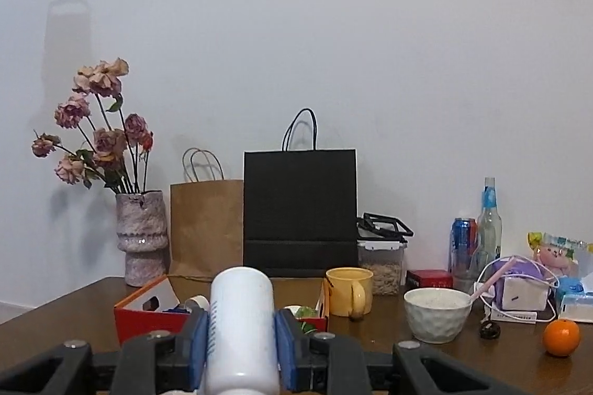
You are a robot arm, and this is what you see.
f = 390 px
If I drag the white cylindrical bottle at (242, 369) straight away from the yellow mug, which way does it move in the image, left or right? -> left
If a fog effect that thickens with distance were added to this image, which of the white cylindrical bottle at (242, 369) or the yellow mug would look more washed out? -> the yellow mug
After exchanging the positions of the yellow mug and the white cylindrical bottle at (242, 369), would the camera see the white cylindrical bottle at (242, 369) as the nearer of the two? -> no
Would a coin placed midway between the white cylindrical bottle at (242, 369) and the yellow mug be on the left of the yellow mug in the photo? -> yes
